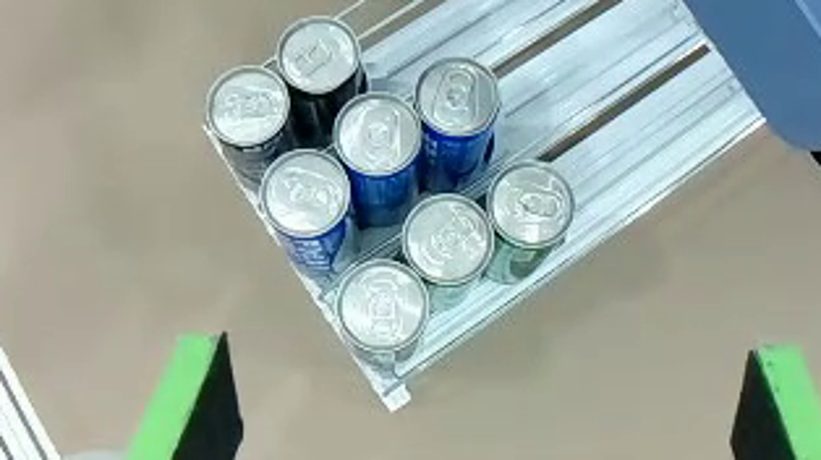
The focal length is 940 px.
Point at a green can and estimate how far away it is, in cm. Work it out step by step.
Position in the image: (529, 202)
Opposite edges: (492, 223), (568, 223)
Apparent span = 568 - 492 = 76 px
Real span ≈ 4.3 cm
Distance = focal length * real span / apparent span = 940 * 4.3 / 76 = 53.2 cm
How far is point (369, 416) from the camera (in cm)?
62.2
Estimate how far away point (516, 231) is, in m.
0.53
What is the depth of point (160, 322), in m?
0.63
